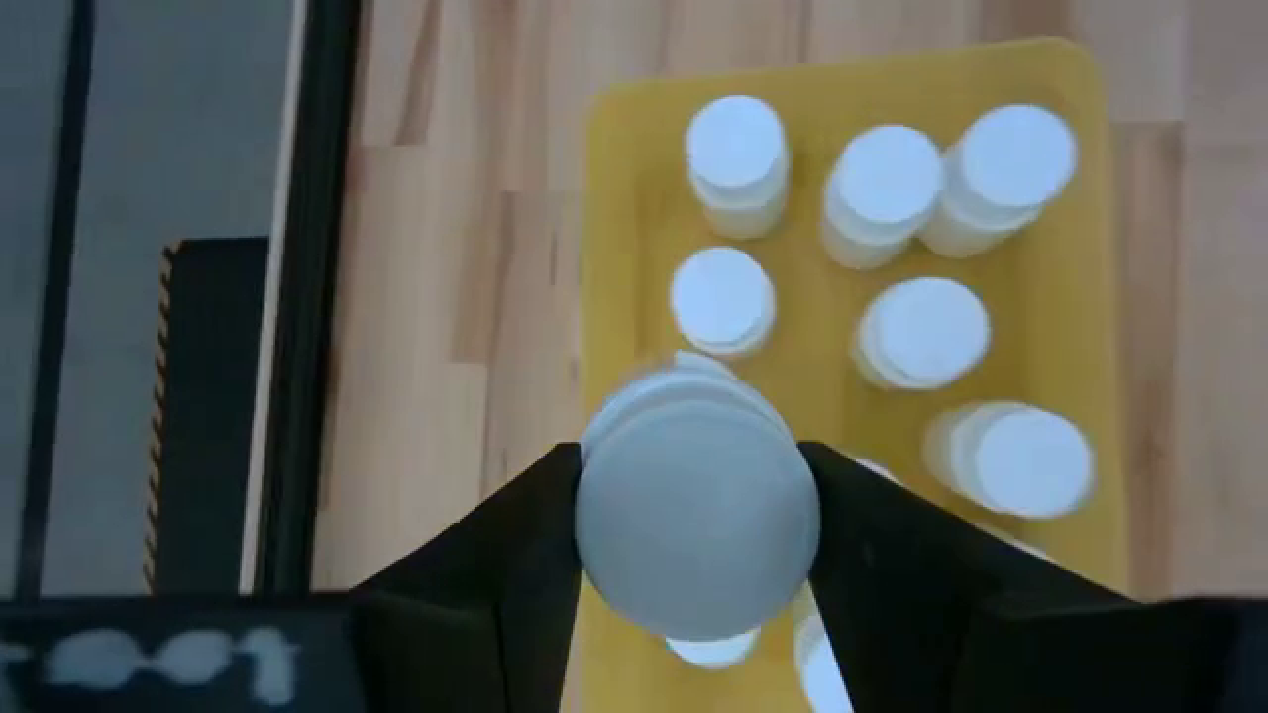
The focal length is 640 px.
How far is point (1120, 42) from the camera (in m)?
0.27
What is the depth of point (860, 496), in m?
0.08
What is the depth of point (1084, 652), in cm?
4.6
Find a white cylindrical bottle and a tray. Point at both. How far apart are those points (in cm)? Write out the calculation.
White cylindrical bottle: pixel (738, 147), depth ≈ 23.4 cm
Tray: pixel (1045, 280), depth ≈ 25.5 cm
Gap across the image ≈ 13.4 cm
Depth gap = 25.5 - 23.4 = 2.1 cm
Straight-line distance = √(gap across the image² + depth gap²) = √(13.4² + 2.1²) = 13.6 cm
